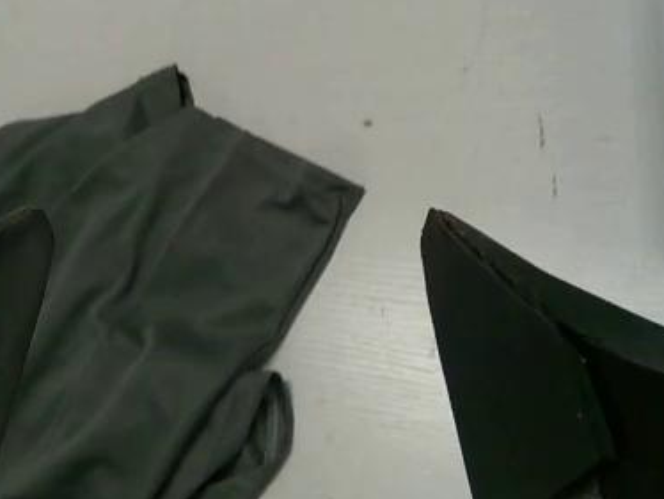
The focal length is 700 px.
[INFO] sideways move to the cloth at pixel 148,432: left: 66 millimetres
[INFO] the cloth at pixel 148,432 forward offset from fingertips along the gripper's pointing direction: 51 millimetres
